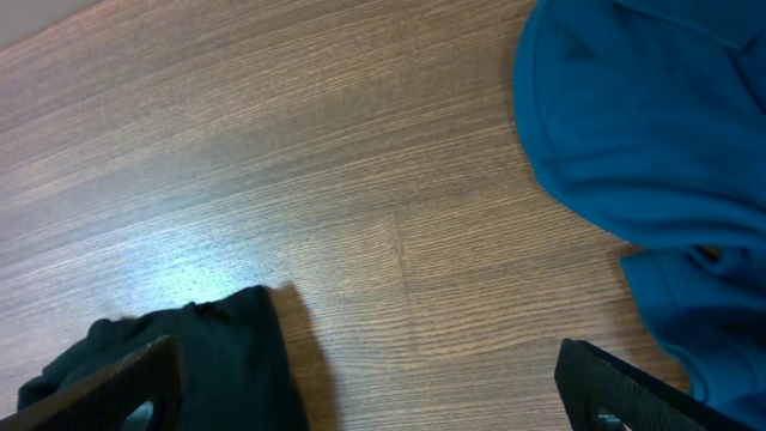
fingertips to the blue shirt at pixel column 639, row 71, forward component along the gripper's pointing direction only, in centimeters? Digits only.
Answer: 17.3
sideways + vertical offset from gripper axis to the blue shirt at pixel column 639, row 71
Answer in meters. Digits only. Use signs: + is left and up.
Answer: (-0.154, 0.054)
